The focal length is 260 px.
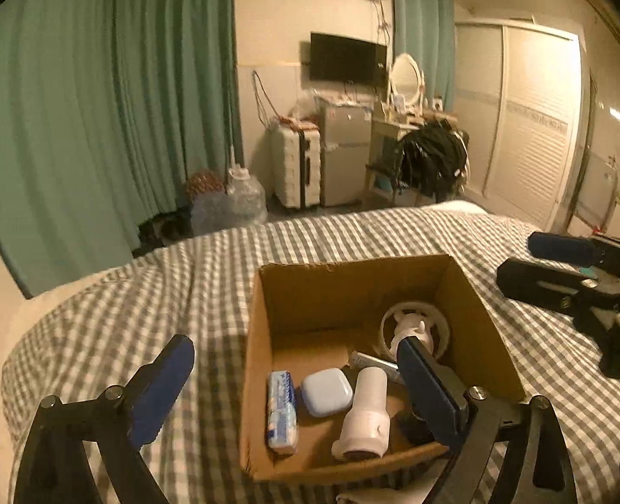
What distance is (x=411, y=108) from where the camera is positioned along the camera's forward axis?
2.06m

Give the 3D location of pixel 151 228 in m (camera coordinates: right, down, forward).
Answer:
(-1.211, -0.193, 1.755)

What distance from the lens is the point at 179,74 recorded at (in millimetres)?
1493

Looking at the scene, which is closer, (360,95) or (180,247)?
(180,247)

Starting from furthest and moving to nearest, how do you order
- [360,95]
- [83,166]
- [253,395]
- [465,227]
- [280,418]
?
[360,95] → [83,166] → [465,227] → [280,418] → [253,395]

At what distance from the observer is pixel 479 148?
2161mm

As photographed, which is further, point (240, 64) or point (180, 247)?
point (240, 64)

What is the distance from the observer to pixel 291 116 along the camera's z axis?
74.30 inches

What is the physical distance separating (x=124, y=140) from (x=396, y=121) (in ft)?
7.17

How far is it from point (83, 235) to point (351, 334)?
3.786 feet

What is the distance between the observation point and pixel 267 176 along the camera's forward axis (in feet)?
7.02

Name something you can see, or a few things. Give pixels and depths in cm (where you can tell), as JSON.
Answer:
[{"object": "checked bedspread", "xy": [133, 305], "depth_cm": 25.5}, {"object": "white bottle", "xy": [365, 416], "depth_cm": 18.9}, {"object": "pale blue rounded case", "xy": [326, 391], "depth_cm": 23.3}, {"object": "suitcase", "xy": [296, 164], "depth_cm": 175.2}, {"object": "blue-white packet", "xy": [281, 413], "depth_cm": 18.9}, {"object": "open cardboard box", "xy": [263, 357]}]

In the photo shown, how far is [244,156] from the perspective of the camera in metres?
2.00

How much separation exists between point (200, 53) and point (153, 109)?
0.57 m

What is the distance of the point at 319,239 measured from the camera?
47.3cm

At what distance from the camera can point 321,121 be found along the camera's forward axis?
1.74 metres

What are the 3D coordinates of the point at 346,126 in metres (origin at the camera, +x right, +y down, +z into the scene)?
(0.273, -0.918, 1.762)

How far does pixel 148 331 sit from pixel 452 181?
1.49 m
